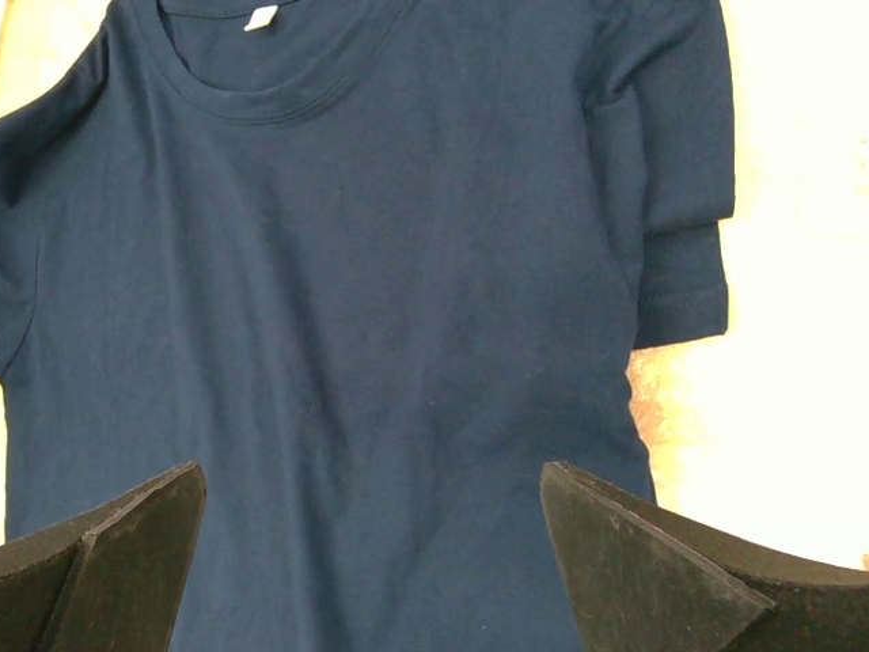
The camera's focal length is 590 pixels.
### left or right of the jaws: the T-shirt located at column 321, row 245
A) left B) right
A) left

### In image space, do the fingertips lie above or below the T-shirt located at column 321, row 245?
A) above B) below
B) below

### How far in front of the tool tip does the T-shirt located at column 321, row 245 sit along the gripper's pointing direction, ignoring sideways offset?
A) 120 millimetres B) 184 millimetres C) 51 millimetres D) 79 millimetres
B) 184 millimetres

